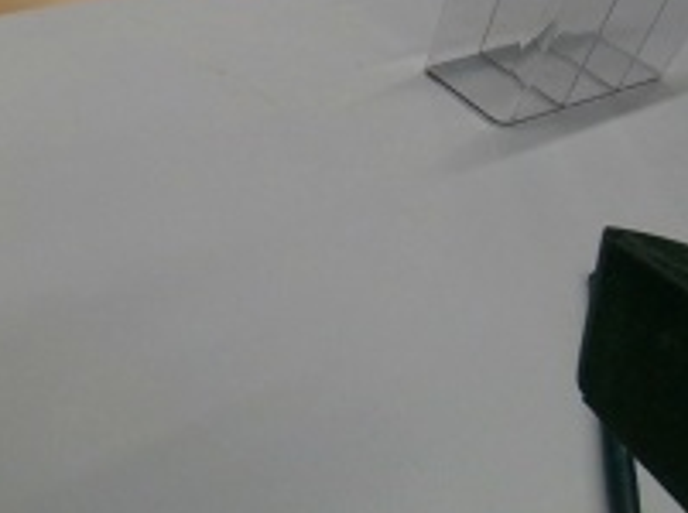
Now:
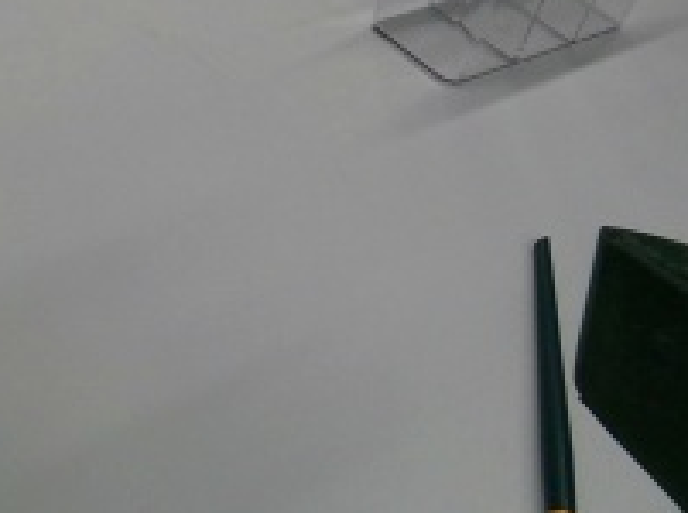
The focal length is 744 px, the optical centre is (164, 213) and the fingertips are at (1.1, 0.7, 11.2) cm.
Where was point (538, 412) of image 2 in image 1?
[598, 432]
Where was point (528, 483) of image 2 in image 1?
[593, 497]
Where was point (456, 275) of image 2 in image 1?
[510, 304]
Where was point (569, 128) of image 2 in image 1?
[616, 170]
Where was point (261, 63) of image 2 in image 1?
[321, 101]
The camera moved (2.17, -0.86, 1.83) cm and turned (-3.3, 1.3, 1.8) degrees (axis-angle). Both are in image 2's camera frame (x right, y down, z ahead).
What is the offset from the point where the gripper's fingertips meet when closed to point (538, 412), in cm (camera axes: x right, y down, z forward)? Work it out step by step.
Same point in image 1: (598, 432)
Lens distortion: small
With the camera's turn undone = (598, 432) rotated by (3.3, -1.3, -1.8) degrees = (575, 371)
Disparity in y = 371 - 412 = -41 px
Pixels from centre = 371 - 213 = 158 px
Depth = (focal length · move down - pixels from centre · move ahead) / disparity = (744 · (-0.86) - 158 · 1.83) / (-41) = (-639.84 - 289.14) / (-41) = -928.98 / (-41) = 22.7 cm
Right of the camera = (x - centre x) · depth / focal length = (538 - 164) · 22.7 / 744 = 11.4 cm
Down from the camera = (y - centre y) · depth / focal length = (412 - 213) · 22.7 / 744 = 6.1 cm
From the fingertips = (right, down, depth) - fingertips = (11.4, 6.1, 22.7) - (1.1, 0.7, 11.2) = (10.3, 5.4, 11.5) cm
If I closed now, would that point be between the fingertips? no
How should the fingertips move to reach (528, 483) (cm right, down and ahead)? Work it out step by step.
Same point in image 1: (593, 497)
Lens distortion: small
With the camera's turn undone = (593, 497) rotated by (3.3, -1.3, -1.8) degrees = (571, 433)
Disparity in y = 433 - 483 = -50 px
Pixels from centre = 433 - 213 = 220 px
Depth = (focal length · move down - pixels from centre · move ahead) / disparity = (744 · (-0.86) - 220 · 1.83) / (-50) = (-639.84 - 402.6) / (-50) = -1042.44 / (-50) = 20.8 cm
Right of the camera = (x - centre x) · depth / focal length = (528 - 164) · 20.8 / 744 = 10.2 cm
Down from the camera = (y - centre y) · depth / focal length = (483 - 213) · 20.8 / 744 = 7.5 cm
From the fingertips = (right, down, depth) - fingertips = (10.2, 7.5, 20.8) - (1.1, 0.7, 11.2) = (9.1, 6.8, 9.6) cm
If I closed now, would that point be between the fingertips? no
